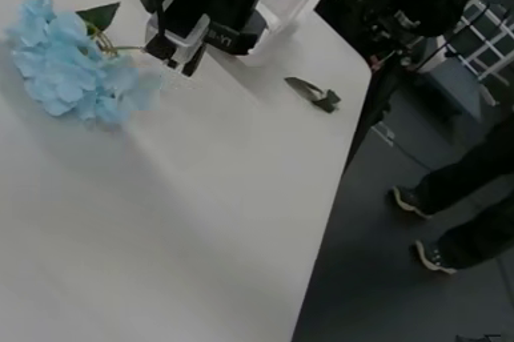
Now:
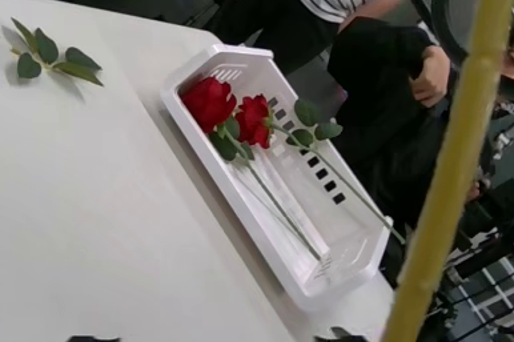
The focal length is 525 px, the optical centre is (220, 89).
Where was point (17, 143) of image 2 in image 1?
out of view
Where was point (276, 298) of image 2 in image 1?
[227, 62]
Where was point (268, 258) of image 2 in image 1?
hidden
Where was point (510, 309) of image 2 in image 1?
[499, 56]
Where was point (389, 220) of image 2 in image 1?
out of view
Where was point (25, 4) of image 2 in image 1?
out of view
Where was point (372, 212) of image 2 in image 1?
out of view
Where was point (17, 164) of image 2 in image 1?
out of view
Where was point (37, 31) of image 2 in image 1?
out of view
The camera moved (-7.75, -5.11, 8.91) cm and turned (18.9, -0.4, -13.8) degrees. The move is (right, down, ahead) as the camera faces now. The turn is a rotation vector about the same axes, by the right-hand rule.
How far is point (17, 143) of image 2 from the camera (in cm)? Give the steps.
Match in image 1: out of view, so can't triangulate
Estimated depth ≈ 49.0 cm
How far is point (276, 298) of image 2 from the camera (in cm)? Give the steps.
Match in image 1: (227, 62)
Lens distortion: small
Corrected for the turn = (227, 62) rotated by (-18.9, 0.4, 13.8) degrees = (216, 240)
Shift in x = 216 - 276 = -60 px
Pixels from centre = 216 - 220 = -4 px
Depth = (focal length * move right - pixels from centre * move ahead) / shift = (525 * (-7.75) - (-4) * 8.91) / (-60) = (-4068.75 - (-35.64)) / (-60) = -4033.11 / (-60) = 67.2 cm
